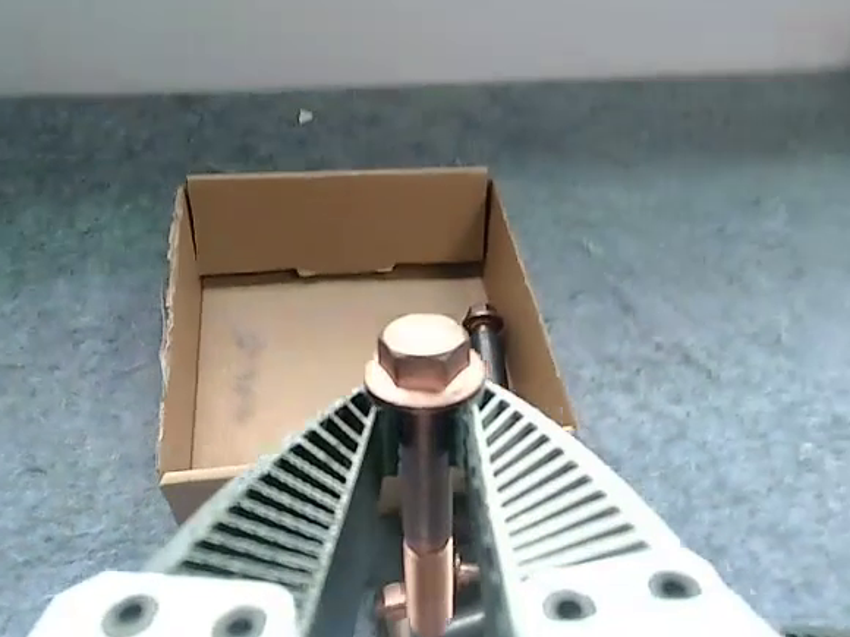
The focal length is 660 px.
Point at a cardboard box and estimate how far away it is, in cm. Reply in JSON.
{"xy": [293, 267], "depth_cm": 34.2}
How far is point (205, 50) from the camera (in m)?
0.42
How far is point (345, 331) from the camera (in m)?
0.33
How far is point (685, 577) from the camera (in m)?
0.08
